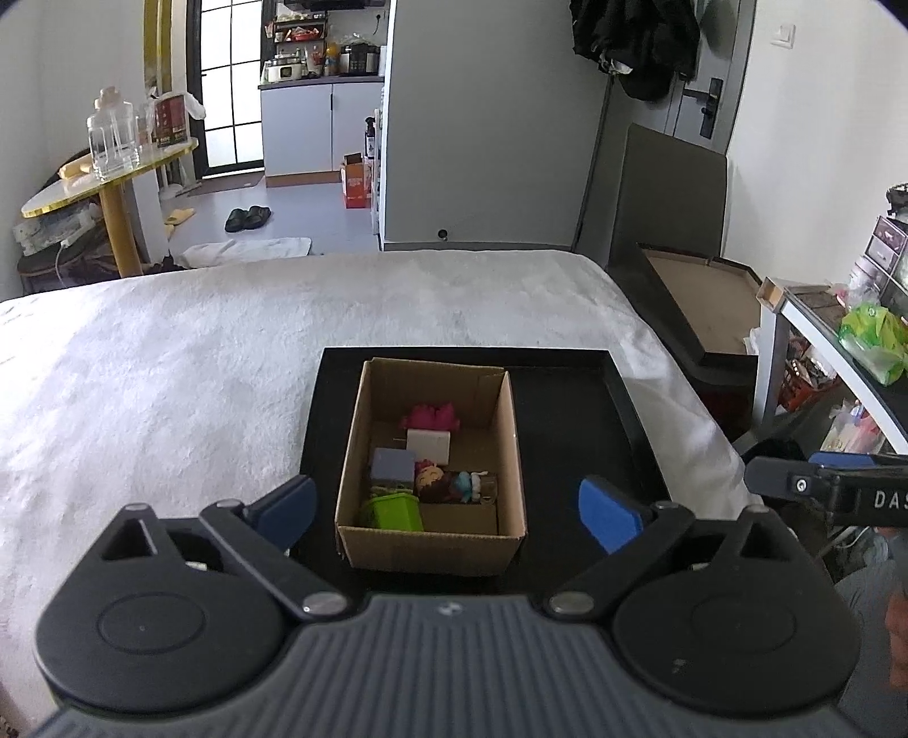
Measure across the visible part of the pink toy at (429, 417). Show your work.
Physical size ~ 5.7 cm
Endpoints: (405, 417), (457, 417)
Size in the image = 457 - 405 = 52 px
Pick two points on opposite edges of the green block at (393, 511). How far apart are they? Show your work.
Physical size ~ 5.1 cm
Endpoints: (361, 511), (419, 511)
Size in the image = 419 - 361 = 58 px
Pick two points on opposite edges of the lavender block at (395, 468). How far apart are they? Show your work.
Physical size ~ 4.1 cm
Endpoints: (371, 466), (414, 471)
Size in the image = sqrt((414 - 371)**2 + (471 - 466)**2) = 43 px
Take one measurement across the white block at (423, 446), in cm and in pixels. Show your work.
Physical size ~ 4.4 cm
Endpoints: (406, 445), (449, 449)
Size in the image = sqrt((449 - 406)**2 + (449 - 445)**2) = 43 px
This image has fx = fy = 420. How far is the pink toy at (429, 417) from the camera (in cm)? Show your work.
Depth = focal length * physical size / size in the image = 420 * 5.7 / 52 = 46.0 cm
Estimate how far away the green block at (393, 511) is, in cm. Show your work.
Depth = focal length * physical size / size in the image = 420 * 5.1 / 58 = 36.9 cm
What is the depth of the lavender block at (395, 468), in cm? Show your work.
Depth = focal length * physical size / size in the image = 420 * 4.1 / 43 = 40.0 cm
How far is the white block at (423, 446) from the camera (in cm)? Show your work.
Depth = focal length * physical size / size in the image = 420 * 4.4 / 43 = 43.0 cm
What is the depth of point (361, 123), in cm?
232.5
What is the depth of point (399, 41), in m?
1.168
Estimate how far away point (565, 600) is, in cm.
5.8
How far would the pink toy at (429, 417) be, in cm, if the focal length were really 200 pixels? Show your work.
Depth = focal length * physical size / size in the image = 200 * 5.7 / 52 = 21.9 cm
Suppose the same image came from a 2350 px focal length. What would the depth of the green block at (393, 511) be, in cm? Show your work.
Depth = focal length * physical size / size in the image = 2350 * 5.1 / 58 = 206.6 cm
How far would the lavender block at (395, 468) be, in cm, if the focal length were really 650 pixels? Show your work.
Depth = focal length * physical size / size in the image = 650 * 4.1 / 43 = 62.0 cm
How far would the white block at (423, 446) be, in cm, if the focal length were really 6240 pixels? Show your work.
Depth = focal length * physical size / size in the image = 6240 * 4.4 / 43 = 638.5 cm
